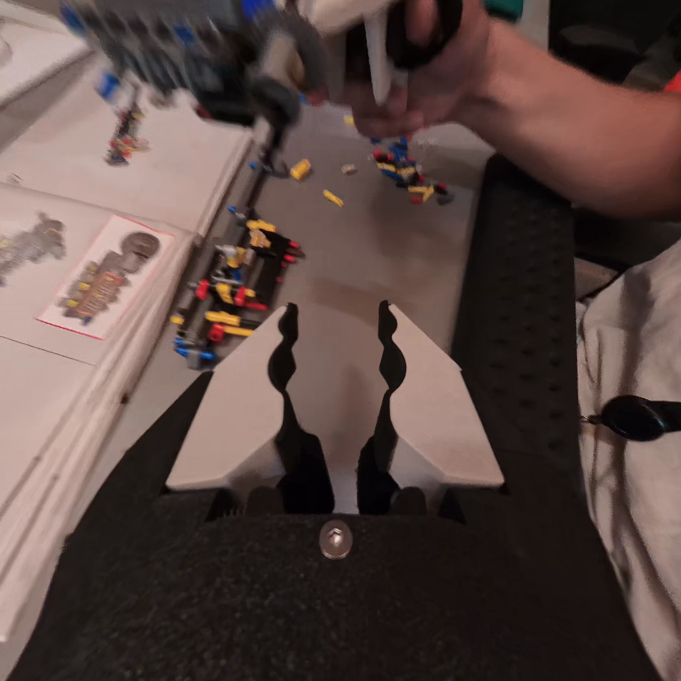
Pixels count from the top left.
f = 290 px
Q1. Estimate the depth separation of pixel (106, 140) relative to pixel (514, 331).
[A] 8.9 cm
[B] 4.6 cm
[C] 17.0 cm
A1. [B]

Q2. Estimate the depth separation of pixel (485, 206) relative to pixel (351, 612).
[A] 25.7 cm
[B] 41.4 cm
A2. [A]

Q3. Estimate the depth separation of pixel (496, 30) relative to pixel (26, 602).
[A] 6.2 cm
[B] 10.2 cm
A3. [A]

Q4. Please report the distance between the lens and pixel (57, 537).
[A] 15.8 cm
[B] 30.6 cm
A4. [A]

